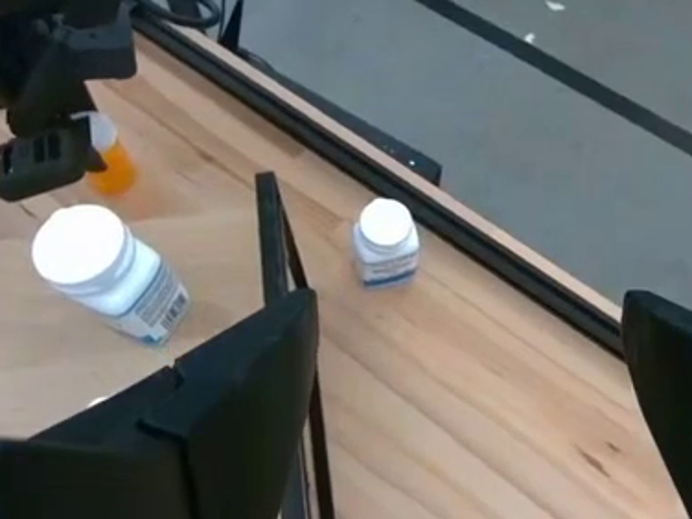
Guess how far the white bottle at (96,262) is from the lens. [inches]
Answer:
Somewhere near 10 in.
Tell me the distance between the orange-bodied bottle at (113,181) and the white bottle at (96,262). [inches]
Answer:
Close to 12 in.
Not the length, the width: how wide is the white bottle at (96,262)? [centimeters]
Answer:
About 4 cm across.
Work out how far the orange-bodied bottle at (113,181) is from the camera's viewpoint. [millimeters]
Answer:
Estimated at 525 mm.
